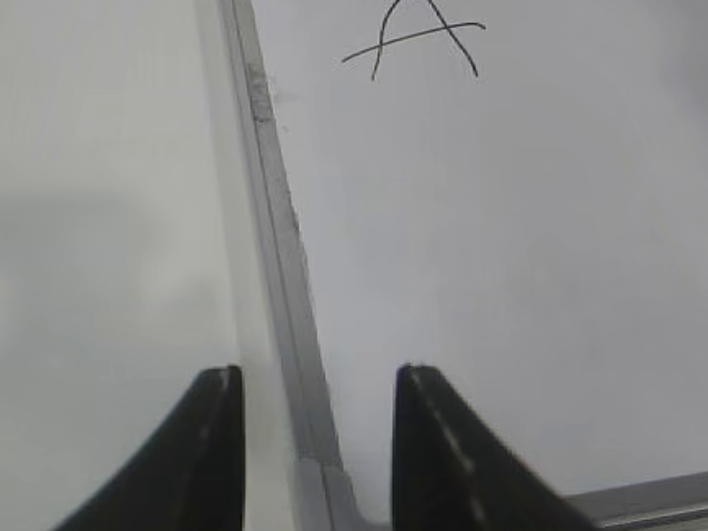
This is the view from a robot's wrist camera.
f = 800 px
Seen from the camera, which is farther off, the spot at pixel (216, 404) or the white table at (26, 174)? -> the white table at (26, 174)
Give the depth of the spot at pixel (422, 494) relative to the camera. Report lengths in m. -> 0.100 meters
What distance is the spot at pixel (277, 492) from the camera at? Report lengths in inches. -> 13.0 inches
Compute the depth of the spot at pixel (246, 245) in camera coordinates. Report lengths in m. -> 0.392 meters
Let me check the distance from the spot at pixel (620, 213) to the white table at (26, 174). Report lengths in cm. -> 30.3 centimeters
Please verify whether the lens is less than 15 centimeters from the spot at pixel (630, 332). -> no
